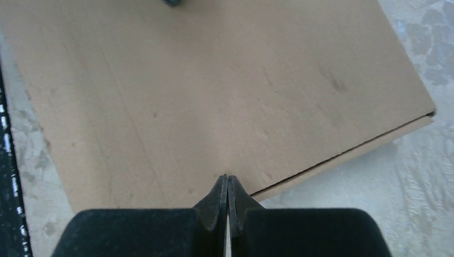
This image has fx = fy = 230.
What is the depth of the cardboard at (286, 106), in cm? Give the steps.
Physical span ≈ 26.9 cm
Opposite edges: (32, 106), (435, 106)
Span in the image = 435 - 32 = 403 px
Distance = focal length · physical span / span in the image = 230 · 26.9 / 403 = 15.4 cm
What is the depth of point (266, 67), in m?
0.156
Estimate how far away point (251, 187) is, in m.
0.150
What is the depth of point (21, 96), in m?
0.239
